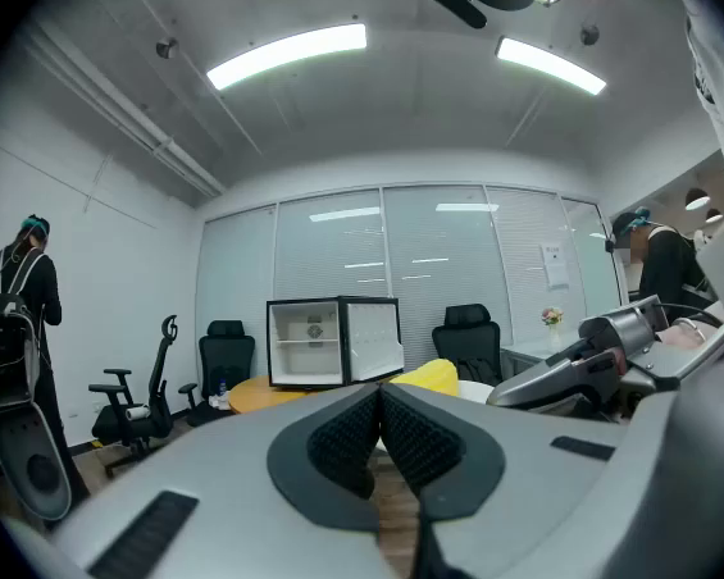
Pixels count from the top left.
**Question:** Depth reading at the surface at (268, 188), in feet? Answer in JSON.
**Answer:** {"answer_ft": 6.2}

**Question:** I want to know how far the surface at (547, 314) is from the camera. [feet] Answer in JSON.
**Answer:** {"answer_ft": 3.0}

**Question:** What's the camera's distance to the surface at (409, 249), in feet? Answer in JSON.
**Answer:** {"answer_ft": 5.3}

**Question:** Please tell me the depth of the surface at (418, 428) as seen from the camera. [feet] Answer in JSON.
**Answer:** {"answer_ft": 0.2}

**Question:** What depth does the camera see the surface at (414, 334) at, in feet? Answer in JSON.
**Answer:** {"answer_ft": 4.9}

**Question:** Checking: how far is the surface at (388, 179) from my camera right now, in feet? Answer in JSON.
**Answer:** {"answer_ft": 5.7}

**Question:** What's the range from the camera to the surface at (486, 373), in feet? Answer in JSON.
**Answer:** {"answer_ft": 3.3}

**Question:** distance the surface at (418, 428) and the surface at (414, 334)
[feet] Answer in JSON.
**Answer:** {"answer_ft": 4.9}

